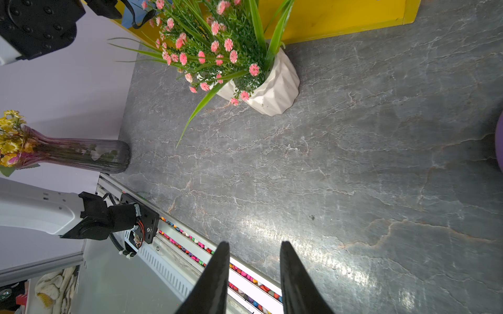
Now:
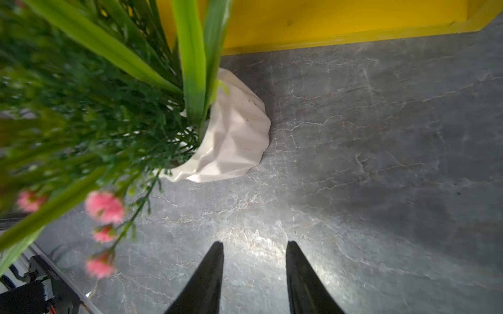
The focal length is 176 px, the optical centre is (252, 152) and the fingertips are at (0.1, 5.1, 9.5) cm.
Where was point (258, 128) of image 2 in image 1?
[294, 80]
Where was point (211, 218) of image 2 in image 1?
[259, 143]
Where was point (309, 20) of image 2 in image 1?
[324, 22]
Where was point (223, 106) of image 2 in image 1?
[279, 58]
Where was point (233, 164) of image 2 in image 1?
[280, 94]
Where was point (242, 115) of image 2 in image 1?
[287, 68]
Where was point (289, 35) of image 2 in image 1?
[312, 31]
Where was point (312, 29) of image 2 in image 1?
[325, 27]
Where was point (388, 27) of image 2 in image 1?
[366, 23]
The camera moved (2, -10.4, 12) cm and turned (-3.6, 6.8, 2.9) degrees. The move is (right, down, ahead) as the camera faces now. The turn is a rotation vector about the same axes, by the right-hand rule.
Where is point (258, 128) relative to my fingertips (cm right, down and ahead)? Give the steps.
Match in image 1: (294, 80)
Lens distortion: small, but non-square pixels can throw off triangulation
Depth ≈ 14.2 cm
Right of the camera = (x - centre x) * depth / focal length = (258 - 252) * 14.2 / 176 = 0.5 cm
Down from the camera = (y - centre y) * depth / focal length = (128 - 152) * 14.2 / 176 = -1.9 cm
From the fingertips = (right, down, depth) - fingertips = (0.5, -1.9, 14.2) - (0.1, 5.1, 9.5) = (0.4, -7.0, 4.7) cm
Between the fingers? no
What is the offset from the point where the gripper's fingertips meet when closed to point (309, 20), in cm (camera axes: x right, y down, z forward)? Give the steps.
Match in image 1: (324, 22)
Lens distortion: small, but non-square pixels can throw off triangulation
Depth ≈ 15.1 cm
Right of the camera ≈ 4.9 cm
Down from the camera ≈ -10.6 cm
From the fingertips = (right, down, depth) - fingertips = (4.9, -10.6, 15.1) - (0.1, 5.1, 9.5) = (4.8, -15.7, 5.6) cm
Between the fingers? no
